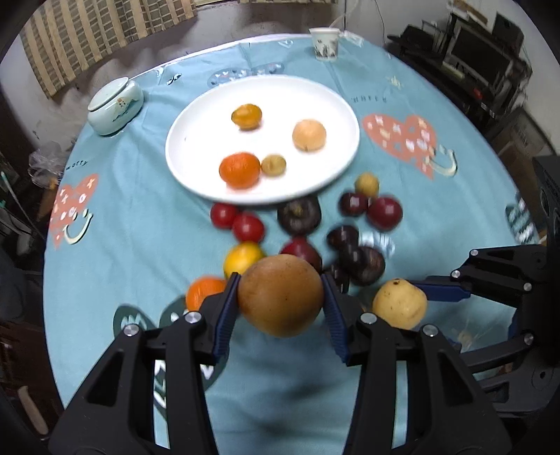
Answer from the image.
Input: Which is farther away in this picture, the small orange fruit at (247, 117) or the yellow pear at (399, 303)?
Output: the small orange fruit
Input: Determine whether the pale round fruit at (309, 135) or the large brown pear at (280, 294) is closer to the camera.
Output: the large brown pear
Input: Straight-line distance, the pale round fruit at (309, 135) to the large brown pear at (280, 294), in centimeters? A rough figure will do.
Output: roughly 20 cm
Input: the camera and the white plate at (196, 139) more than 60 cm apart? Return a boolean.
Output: false
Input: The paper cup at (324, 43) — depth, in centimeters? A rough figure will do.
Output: roughly 35 cm
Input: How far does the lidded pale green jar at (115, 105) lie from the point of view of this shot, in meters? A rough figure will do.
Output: roughly 0.27 m
